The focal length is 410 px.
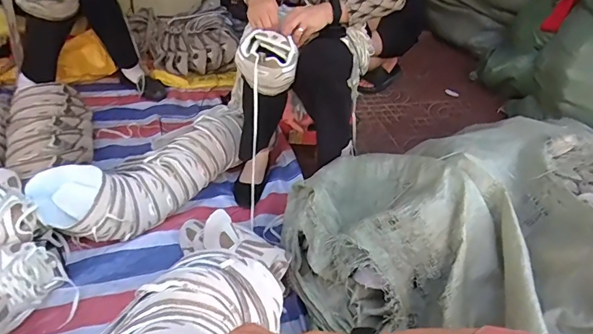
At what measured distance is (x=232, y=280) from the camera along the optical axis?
603 millimetres

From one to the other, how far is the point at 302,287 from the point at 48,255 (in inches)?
22.01

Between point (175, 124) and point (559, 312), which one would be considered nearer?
point (559, 312)

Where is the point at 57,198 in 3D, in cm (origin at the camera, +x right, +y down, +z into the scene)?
(-59.2, 7.7, 105.6)

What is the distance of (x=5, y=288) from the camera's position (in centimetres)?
82.1

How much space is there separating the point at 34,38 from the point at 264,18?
81.9cm

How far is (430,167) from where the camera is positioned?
2.969 feet

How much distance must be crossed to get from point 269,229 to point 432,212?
1.599ft

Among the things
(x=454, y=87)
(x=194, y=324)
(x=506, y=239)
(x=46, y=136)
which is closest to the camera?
(x=194, y=324)

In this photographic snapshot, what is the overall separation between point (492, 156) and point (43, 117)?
121.3 centimetres

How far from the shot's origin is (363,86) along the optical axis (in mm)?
1788

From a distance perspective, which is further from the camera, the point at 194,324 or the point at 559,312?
the point at 559,312

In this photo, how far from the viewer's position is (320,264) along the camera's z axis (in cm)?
88.0

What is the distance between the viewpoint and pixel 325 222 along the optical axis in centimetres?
92.9

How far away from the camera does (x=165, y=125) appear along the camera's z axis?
1424 mm

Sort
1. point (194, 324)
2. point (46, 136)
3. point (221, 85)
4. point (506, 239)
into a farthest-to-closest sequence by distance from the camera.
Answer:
1. point (221, 85)
2. point (46, 136)
3. point (506, 239)
4. point (194, 324)

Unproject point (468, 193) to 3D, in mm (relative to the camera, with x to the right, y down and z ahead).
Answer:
(364, 57, 857)

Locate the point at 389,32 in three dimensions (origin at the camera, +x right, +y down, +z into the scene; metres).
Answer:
(0.399, -0.574, 1.735)

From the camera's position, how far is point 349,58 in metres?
1.090

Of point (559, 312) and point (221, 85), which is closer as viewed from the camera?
point (559, 312)

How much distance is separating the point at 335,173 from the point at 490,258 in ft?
1.337

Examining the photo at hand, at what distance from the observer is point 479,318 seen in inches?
31.23

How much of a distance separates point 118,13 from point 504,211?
4.322 ft
